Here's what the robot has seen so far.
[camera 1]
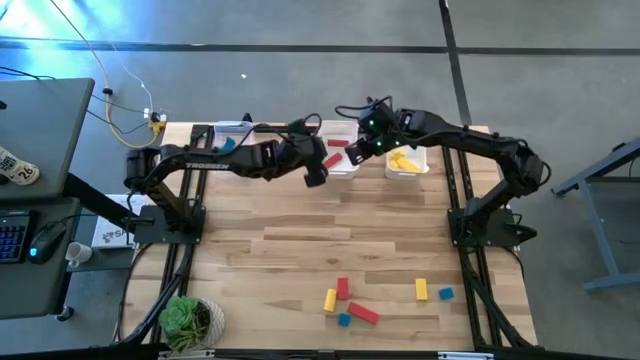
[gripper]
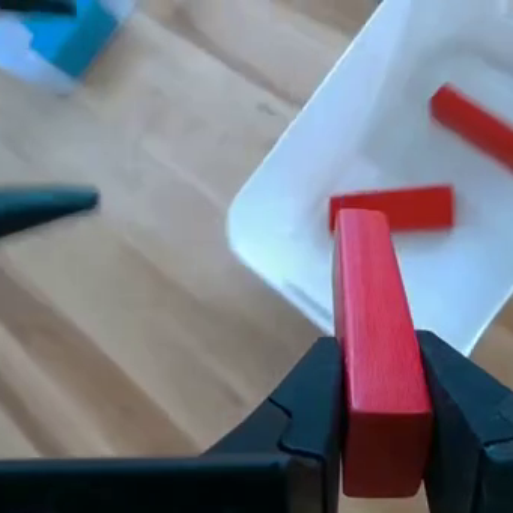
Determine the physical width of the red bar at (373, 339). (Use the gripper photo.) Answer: ~15 mm
